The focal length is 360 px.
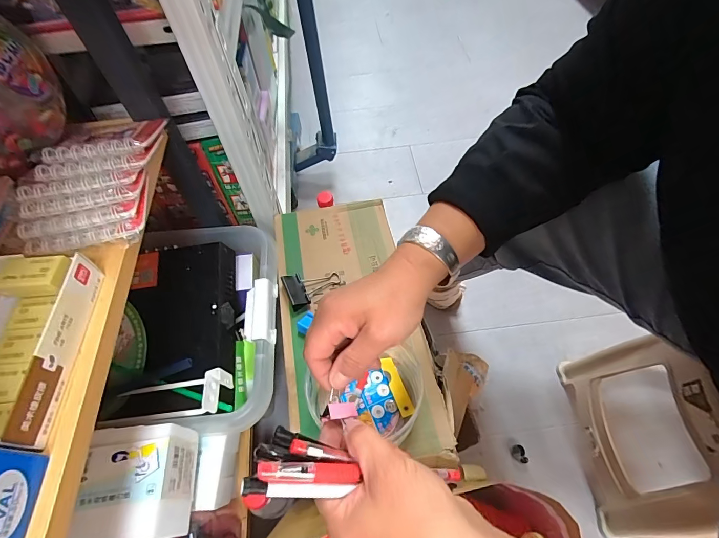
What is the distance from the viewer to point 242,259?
58.6cm

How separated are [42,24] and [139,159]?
0.229m

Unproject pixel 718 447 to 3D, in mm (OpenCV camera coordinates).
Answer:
(396, 197, 400)

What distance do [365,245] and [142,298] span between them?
329 millimetres

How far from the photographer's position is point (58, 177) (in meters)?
0.336

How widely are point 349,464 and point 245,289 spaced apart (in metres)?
0.392

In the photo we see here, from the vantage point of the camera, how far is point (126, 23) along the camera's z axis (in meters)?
0.419

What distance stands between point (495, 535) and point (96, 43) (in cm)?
51.0

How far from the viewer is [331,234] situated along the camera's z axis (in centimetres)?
58.7

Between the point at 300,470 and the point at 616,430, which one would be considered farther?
the point at 616,430

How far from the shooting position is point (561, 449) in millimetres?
640

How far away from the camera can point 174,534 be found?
0.354 metres

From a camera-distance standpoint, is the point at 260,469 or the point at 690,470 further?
the point at 690,470

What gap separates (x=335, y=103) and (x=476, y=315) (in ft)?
2.871

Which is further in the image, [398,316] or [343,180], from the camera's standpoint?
[343,180]

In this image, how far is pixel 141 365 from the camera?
1.545 ft

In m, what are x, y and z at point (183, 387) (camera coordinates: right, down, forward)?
(-0.220, 0.148, 0.451)

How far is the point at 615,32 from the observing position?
24.5cm

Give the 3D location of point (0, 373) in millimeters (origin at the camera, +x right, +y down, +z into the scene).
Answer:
(-240, 70, 242)

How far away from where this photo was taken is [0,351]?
0.823 ft

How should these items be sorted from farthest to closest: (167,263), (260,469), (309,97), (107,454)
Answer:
(309,97) > (167,263) > (107,454) > (260,469)

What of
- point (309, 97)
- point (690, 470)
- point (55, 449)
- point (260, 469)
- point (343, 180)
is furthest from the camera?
point (309, 97)

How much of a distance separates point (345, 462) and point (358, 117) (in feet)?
3.818
